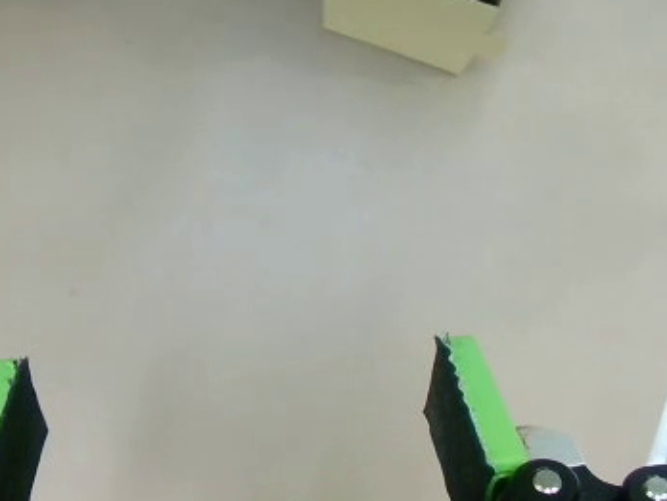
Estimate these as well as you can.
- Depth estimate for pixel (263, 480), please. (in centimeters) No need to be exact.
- About 36 centimeters.
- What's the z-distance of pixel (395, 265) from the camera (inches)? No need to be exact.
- 15 inches or so.
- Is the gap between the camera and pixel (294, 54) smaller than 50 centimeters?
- yes
